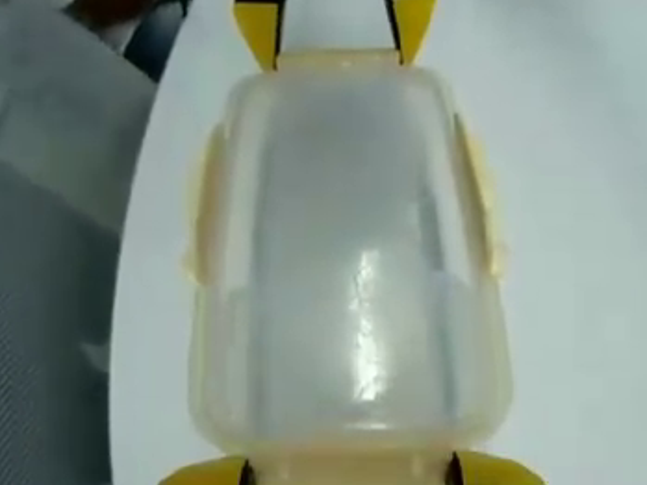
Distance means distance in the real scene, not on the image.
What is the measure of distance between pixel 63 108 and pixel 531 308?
35.6cm

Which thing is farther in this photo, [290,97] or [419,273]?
[290,97]

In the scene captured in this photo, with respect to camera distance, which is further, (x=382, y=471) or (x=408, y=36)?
(x=408, y=36)

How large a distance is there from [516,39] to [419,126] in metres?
0.191

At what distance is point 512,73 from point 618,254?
6.74 inches

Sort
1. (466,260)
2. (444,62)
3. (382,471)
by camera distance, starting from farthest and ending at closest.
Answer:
(444,62) → (466,260) → (382,471)

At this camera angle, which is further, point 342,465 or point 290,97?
point 290,97

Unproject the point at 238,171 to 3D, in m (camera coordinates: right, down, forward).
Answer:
(-0.049, -0.041, 0.219)

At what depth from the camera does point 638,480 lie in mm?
151

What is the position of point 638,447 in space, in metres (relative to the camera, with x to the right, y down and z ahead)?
(0.196, 0.125, 0.160)

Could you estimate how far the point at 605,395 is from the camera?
178 mm

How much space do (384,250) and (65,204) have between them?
8.91 inches

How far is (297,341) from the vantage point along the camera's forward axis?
0.594 feet

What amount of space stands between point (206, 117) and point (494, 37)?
0.262m

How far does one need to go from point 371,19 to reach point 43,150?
11.71 inches

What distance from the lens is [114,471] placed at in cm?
19.5

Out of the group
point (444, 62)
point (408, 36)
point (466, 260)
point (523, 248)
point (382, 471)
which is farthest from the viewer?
point (444, 62)

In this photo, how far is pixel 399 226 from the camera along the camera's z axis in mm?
195

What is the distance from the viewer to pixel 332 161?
21.2 centimetres

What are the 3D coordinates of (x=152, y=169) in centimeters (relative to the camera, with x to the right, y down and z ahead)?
(-13.1, -5.7, 27.8)

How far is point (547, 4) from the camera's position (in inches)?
12.75

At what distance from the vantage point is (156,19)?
1.934 feet

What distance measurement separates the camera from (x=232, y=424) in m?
0.178
